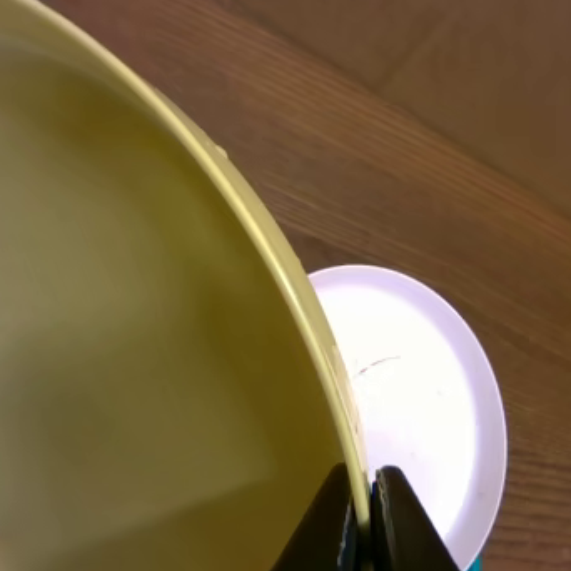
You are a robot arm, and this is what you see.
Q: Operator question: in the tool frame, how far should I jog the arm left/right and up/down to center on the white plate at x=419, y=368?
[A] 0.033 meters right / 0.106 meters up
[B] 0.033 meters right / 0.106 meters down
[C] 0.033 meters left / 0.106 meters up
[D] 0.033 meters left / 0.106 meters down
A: B
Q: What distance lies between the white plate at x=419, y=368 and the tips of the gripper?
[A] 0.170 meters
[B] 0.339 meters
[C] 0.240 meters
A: C
